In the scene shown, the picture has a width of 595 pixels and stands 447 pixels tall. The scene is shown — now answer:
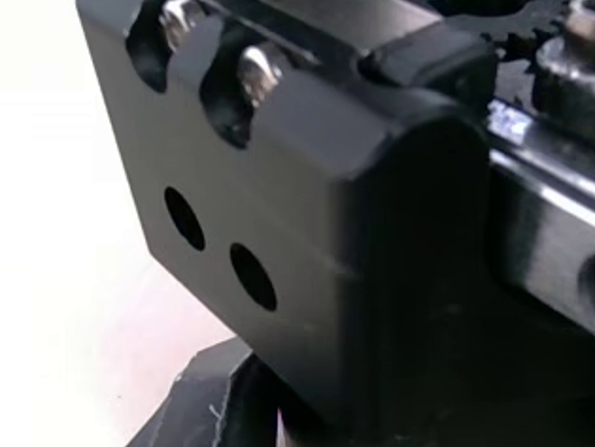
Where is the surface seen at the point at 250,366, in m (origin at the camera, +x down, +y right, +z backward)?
(0.015, -0.005, -0.076)

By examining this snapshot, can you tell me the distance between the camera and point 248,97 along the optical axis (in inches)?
2.51

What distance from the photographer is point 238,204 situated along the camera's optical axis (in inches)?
2.51

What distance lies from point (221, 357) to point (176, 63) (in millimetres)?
31

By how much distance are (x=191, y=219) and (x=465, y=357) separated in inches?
1.18

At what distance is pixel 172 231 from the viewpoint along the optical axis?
0.073 metres

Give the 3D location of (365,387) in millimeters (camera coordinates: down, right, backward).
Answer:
(14, 6, -62)

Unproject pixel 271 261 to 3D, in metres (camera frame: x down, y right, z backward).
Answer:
(0.003, -0.002, -0.063)

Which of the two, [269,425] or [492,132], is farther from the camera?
[269,425]

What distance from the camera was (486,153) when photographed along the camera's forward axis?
5.5cm

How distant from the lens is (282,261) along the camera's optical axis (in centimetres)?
6.1

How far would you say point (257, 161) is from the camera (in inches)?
2.36

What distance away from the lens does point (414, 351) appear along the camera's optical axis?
0.195 ft

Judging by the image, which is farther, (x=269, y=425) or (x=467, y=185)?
(x=269, y=425)

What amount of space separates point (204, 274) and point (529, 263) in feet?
0.104

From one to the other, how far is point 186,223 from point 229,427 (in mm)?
20

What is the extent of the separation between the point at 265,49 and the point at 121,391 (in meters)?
0.069

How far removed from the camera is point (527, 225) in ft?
0.176

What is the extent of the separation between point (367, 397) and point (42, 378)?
0.230 ft

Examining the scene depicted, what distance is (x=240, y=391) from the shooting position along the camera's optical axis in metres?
0.073
